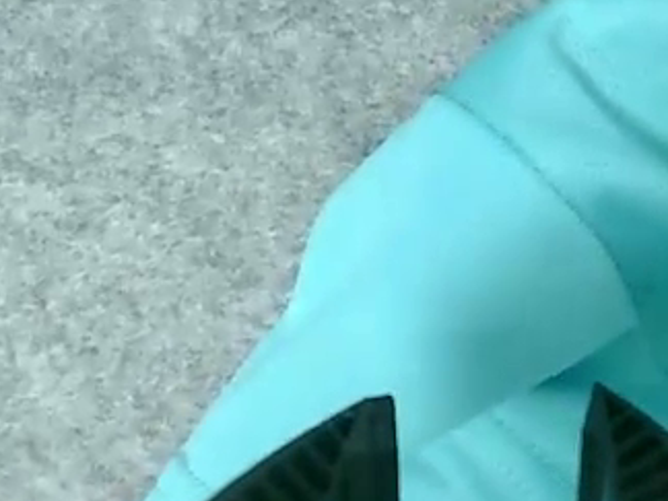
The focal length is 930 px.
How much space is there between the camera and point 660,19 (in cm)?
14.1

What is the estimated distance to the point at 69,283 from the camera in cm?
19.4

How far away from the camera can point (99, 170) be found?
0.191 meters

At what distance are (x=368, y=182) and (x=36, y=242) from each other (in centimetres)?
7.3

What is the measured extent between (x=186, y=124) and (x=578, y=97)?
0.260ft

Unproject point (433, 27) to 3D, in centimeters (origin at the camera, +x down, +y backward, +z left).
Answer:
(-4.2, -17.5, -1.9)

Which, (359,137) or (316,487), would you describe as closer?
(316,487)

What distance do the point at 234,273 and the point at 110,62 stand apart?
0.047m

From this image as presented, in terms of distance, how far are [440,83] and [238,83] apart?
1.54 inches

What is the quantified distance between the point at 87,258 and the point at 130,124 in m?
0.028

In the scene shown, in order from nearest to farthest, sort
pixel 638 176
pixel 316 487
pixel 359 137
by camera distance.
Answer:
pixel 316 487 < pixel 638 176 < pixel 359 137

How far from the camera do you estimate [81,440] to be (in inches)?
7.74

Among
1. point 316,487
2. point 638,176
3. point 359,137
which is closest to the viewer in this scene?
point 316,487

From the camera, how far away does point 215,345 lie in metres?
0.189

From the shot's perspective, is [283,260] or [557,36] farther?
[283,260]

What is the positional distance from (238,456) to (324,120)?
6.5 cm

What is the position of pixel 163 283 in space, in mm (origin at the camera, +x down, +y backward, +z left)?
(7, -190, 33)

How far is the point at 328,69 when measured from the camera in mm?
180

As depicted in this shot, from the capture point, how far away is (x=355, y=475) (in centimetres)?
11.7

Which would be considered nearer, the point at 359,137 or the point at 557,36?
the point at 557,36

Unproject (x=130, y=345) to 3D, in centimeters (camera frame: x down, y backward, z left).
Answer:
(1.9, -19.3, 4.0)

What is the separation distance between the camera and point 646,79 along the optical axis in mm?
143

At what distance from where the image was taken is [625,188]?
14.3cm
